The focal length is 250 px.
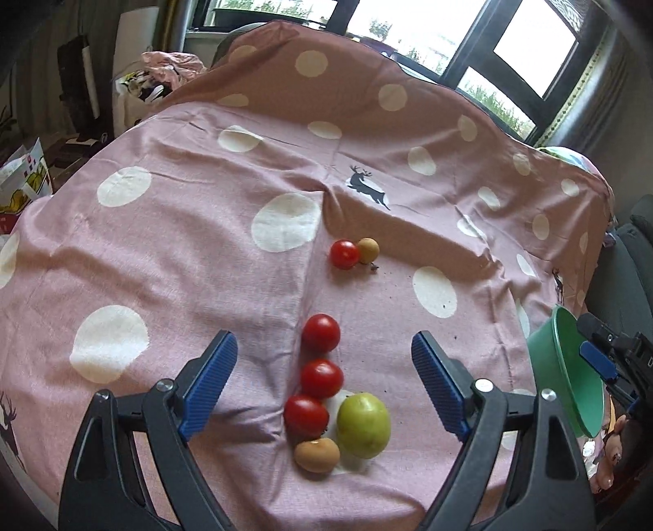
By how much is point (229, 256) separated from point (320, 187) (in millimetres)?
120

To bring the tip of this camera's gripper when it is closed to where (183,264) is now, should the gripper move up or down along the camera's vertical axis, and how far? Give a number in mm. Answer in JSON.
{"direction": "up", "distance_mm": 37}

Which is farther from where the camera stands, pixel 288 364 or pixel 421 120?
pixel 421 120

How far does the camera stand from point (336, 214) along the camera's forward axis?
255mm

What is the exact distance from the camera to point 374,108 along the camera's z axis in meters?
0.442

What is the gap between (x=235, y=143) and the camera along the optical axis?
29.8 cm

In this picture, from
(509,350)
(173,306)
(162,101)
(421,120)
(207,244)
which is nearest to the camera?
(173,306)

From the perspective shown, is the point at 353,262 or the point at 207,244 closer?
the point at 207,244

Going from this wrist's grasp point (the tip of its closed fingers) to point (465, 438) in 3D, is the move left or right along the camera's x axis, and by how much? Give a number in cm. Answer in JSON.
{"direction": "right", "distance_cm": 4.1}

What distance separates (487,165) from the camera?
0.480 metres

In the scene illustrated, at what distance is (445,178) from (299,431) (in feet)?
1.591

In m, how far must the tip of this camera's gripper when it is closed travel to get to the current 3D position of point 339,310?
0.082

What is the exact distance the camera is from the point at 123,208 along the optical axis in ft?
0.595

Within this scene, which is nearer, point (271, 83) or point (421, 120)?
point (271, 83)

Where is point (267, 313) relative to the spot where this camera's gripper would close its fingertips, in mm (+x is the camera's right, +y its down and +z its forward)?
(-39, -4, 28)

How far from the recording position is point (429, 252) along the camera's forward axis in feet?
0.942

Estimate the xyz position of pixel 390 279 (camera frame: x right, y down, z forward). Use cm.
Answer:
(6.6, 1.3, 25.6)

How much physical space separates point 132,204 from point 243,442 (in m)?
0.234

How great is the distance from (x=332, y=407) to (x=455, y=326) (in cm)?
16.7

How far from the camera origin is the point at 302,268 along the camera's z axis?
0.606ft

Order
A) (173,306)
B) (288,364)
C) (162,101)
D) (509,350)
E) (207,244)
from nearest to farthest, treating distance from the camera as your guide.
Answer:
1. (288,364)
2. (173,306)
3. (207,244)
4. (509,350)
5. (162,101)

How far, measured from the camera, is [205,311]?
0.534 feet

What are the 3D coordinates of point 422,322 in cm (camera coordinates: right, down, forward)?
(9.5, 5.5, 23.4)

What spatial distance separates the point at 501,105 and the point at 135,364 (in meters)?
1.656

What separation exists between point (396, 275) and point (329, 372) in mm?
146

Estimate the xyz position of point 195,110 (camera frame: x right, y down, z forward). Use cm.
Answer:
(-22.7, -27.0, 32.5)

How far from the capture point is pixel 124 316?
13.6 centimetres
